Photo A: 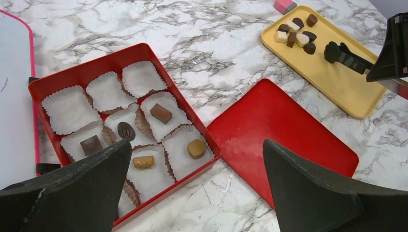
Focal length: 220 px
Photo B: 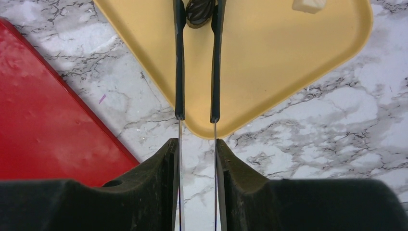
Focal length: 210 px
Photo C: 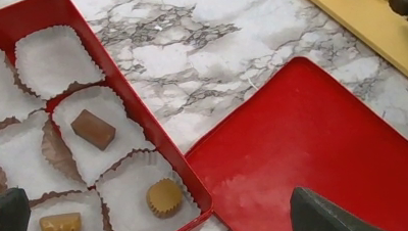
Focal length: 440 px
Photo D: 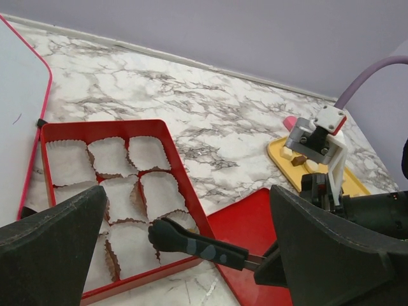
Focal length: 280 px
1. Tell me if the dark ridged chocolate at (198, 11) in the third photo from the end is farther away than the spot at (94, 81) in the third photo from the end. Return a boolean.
False
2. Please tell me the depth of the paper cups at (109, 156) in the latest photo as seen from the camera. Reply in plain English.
It's about 459 mm away.
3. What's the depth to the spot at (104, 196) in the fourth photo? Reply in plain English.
Depth: 147 mm.
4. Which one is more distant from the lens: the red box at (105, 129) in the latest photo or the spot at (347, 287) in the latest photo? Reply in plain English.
It's the red box at (105, 129) in the latest photo.
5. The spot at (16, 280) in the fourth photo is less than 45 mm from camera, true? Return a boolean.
False
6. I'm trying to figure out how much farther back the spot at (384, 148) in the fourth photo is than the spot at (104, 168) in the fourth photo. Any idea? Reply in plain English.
That's about 459 mm.
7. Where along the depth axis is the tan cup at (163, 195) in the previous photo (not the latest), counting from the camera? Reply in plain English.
366 mm, roughly.
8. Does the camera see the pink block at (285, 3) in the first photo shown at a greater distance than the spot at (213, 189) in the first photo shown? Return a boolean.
True
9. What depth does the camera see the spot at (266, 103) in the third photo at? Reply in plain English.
It's 456 mm away.
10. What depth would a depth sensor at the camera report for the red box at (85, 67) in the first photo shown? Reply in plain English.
Maybe 373 mm.
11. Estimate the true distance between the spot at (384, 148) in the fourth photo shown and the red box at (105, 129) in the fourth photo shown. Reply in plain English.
Close to 876 mm.
